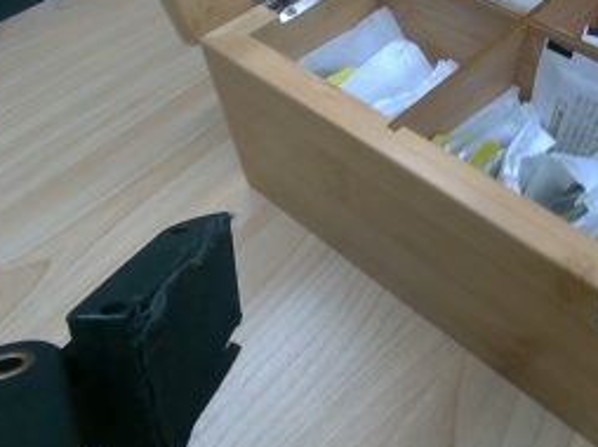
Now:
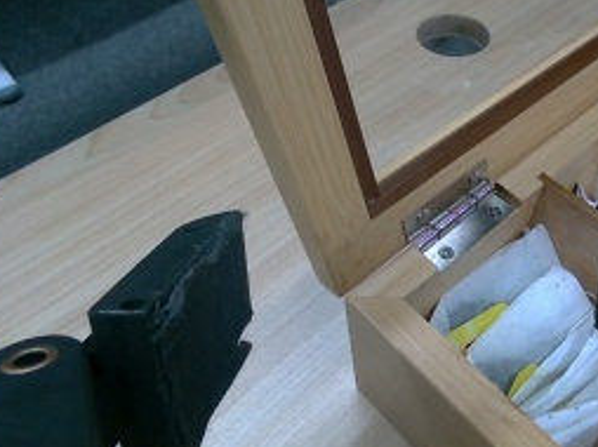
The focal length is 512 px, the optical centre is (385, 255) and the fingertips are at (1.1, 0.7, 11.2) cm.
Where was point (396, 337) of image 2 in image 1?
[244, 59]
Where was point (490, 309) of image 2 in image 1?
[342, 71]
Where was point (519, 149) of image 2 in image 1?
out of view
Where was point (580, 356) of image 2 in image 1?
[416, 93]
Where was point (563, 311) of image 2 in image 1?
[408, 73]
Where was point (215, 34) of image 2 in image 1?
out of view
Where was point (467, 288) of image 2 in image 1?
[321, 57]
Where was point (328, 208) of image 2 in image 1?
out of view
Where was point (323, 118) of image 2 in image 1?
out of view
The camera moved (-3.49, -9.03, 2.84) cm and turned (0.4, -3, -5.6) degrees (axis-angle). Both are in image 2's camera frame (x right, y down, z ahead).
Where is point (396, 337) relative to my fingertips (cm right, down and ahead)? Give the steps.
Same point in image 1: (244, 59)
Lens distortion: small
Without the rotation = (244, 59) rotated by (-0.4, 3, 5.6) degrees = (292, 54)
Disparity in y = 54 - 337 = -283 px
Pixels from centre = 54 - 255 = -201 px
Depth = (focal length × move down - pixels from centre × move ahead) / disparity = (512 × (-9.03) - (-201) × 2.84) / (-283) = (-4623.36 - (-570.84)) / (-283) = -4052.52 / (-283) = 14.3 cm
Right of the camera = (x - centre x) × depth / focal length = (396 - 385) × 14.3 / 512 = 0.3 cm
Down from the camera = (y - centre y) × depth / focal length = (337 - 255) × 14.3 / 512 = 2.3 cm
From the fingertips = (right, down, depth) - fingertips = (0.3, 2.3, 14.3) - (1.1, 0.7, 11.2) = (-0.8, 1.6, 3.1) cm
Between the fingers? no
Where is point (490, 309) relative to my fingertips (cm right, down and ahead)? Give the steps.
Same point in image 1: (342, 71)
Lens distortion: small
Without the rotation = (342, 71) rotated by (-0.4, 3, 5.6) degrees = (387, 73)
Disparity in y = 73 - 309 = -236 px
Pixels from centre = 73 - 255 = -182 px
Depth = (focal length × move down - pixels from centre × move ahead) / disparity = (512 × (-9.03) - (-182) × 2.84) / (-236) = (-4623.36 - (-516.88)) / (-236) = -4106.48 / (-236) = 17.4 cm
Right of the camera = (x - centre x) × depth / focal length = (490 - 385) × 17.4 / 512 = 3.6 cm
Down from the camera = (y - centre y) × depth / focal length = (309 - 255) × 17.4 / 512 = 1.8 cm
From the fingertips = (right, down, depth) - fingertips = (3.6, 1.8, 17.4) - (1.1, 0.7, 11.2) = (2.5, 1.1, 6.2) cm
Between the fingers? no
